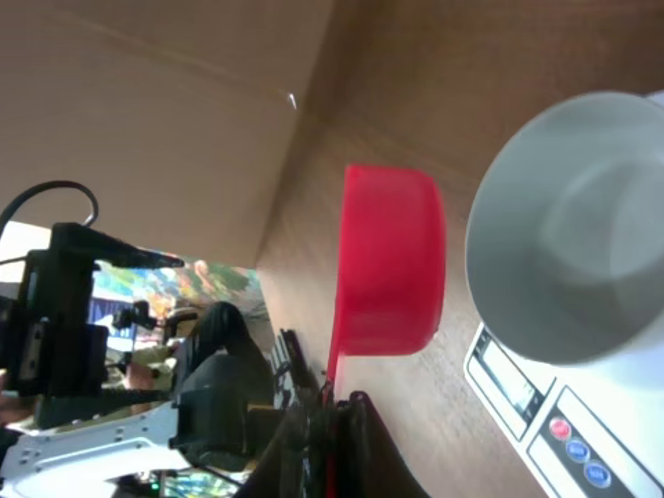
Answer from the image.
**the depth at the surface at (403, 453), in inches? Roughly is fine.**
16 inches

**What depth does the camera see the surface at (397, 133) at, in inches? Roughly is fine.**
21 inches

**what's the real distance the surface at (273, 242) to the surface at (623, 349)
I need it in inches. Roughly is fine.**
33 inches

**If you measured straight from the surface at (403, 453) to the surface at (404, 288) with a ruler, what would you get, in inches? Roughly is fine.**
14 inches

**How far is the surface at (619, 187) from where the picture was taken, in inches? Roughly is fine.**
9 inches

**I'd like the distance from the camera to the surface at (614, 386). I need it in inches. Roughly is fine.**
9 inches

